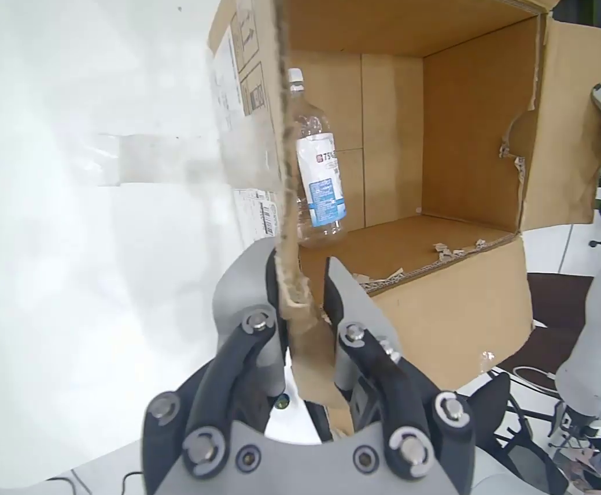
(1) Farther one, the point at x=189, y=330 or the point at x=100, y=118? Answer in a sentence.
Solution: Out of the point at x=189, y=330 and the point at x=100, y=118, the one further from the camera is the point at x=189, y=330.
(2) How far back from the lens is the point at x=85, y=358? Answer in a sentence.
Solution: The camera sees the point at x=85, y=358 at a depth of 30.0 centimetres.
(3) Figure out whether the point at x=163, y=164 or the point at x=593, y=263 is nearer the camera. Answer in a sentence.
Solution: In this photo, of the point at x=593, y=263 and the point at x=163, y=164, the one closer to the camera is the point at x=163, y=164.
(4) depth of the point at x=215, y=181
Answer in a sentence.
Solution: Judging by eye, the point at x=215, y=181 is 31.7 centimetres from the camera.
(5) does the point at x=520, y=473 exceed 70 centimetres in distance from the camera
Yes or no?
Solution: Yes
